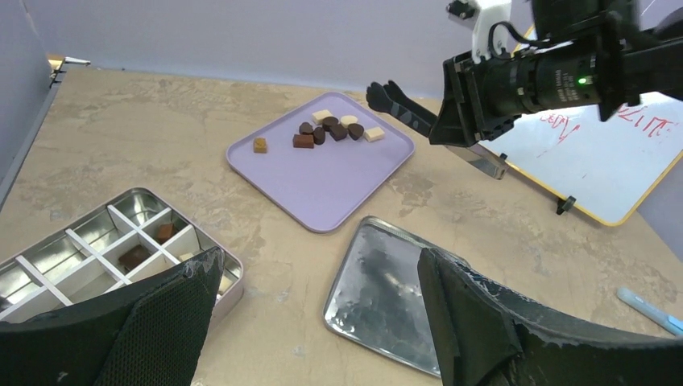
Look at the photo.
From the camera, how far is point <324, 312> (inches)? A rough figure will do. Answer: 17 in.
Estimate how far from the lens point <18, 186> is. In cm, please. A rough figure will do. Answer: Estimated at 44 cm.
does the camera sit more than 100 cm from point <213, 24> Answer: No.
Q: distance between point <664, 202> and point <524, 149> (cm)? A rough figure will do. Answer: Straight line: 34 cm.
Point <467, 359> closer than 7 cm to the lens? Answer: No.
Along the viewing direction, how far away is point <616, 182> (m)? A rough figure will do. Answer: It's roughly 0.64 m from the lens.
